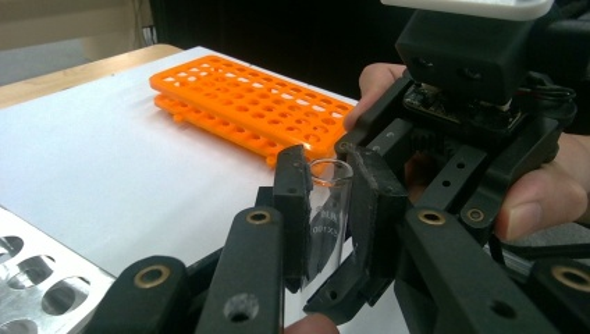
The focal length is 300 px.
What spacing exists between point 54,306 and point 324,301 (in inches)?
4.90

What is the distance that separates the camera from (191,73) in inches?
15.66

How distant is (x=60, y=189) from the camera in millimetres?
277

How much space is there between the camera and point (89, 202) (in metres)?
0.271

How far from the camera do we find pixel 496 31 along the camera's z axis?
0.307ft

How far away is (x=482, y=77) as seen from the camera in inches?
4.05

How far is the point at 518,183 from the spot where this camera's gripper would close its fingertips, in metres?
0.076

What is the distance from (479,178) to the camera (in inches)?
4.65

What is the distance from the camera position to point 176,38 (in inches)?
52.84

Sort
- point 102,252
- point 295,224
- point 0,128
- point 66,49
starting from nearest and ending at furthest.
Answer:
point 295,224, point 102,252, point 0,128, point 66,49

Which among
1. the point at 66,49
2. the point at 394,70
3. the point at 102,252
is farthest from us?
the point at 66,49

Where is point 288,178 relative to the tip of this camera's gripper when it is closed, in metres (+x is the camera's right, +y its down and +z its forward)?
(-0.012, 0.001, -0.024)

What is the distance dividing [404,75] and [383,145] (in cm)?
4.4

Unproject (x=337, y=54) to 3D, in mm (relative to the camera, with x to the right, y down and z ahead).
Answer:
(149, -394, 1058)

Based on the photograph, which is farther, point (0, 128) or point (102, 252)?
point (0, 128)

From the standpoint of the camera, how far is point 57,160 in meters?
0.306

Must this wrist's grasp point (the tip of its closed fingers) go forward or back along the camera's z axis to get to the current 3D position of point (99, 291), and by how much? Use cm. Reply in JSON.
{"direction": "forward", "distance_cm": 3.0}

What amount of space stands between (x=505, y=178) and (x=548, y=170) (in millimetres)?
31

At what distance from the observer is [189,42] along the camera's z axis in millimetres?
1362

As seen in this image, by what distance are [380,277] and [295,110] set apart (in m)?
0.296

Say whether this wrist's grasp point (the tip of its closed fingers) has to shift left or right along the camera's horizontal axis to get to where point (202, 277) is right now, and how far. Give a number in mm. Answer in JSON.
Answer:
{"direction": "left", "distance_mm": 31}

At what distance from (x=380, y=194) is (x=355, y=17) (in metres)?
1.030

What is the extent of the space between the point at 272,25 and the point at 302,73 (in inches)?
8.53

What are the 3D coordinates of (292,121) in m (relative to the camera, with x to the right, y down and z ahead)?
(-0.002, -0.050, 0.334)

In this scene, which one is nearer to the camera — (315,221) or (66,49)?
(315,221)

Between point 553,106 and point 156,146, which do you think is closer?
point 553,106

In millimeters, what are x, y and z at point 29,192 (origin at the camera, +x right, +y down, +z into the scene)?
(-238, 23, 269)
